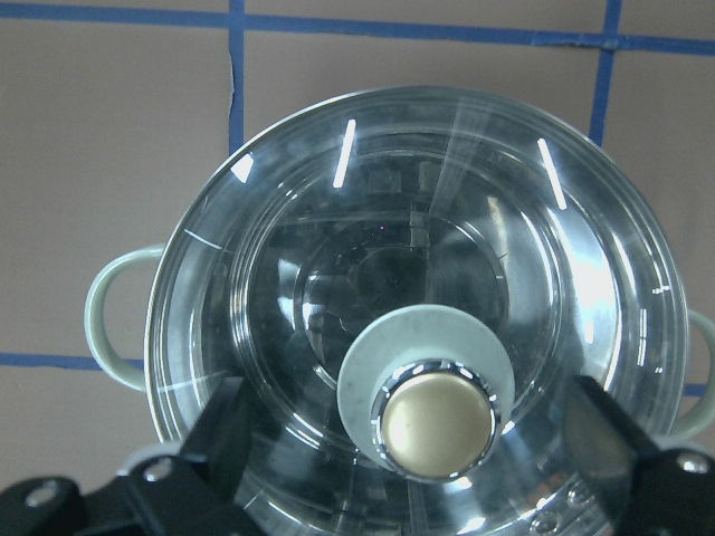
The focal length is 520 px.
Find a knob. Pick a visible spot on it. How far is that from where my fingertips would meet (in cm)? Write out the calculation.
Where the fingertips would meet: pixel (404, 393), depth ~ 15.9 cm
Knob: pixel (435, 418), depth ~ 17.7 cm
Ahead = object depth - fingertip depth = 17.7 - 15.9 = 1.8 cm
Right of the fingertips ~ 1.2 cm
Down from the fingertips ~ 1.3 cm
Distance = sqrt(ahead**2 + right**2 + down**2) = sqrt(1.8**2 + 1.2**2 + 1.3**2) = 2.5 cm
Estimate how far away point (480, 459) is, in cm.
17.9
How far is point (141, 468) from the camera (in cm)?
9.8
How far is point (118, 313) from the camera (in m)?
0.373
